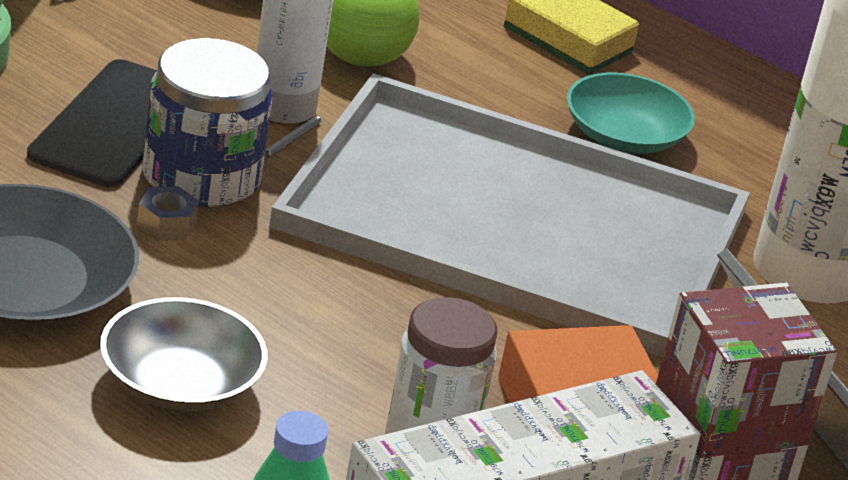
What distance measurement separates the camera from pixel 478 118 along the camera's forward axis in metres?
2.005

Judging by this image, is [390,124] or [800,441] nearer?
[800,441]

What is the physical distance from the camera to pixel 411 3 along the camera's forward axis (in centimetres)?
203.7

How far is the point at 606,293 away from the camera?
6.084ft

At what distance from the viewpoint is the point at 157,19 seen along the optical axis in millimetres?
2078

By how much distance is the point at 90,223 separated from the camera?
5.920 ft

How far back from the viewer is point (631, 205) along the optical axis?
195.4 cm

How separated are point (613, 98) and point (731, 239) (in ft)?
0.625

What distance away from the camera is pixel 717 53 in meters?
2.172

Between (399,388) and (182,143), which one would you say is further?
(182,143)

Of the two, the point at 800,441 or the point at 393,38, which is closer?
the point at 800,441

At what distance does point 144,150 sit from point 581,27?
1.394ft

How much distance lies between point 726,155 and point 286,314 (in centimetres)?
44.5

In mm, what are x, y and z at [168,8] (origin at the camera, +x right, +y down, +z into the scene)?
(-211, -191, 2095)

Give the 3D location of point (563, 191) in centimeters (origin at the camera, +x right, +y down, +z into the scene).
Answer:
(10.8, -3.7, 195.6)

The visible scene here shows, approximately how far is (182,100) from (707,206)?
0.428 meters

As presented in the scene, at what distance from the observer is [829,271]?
1.875 m
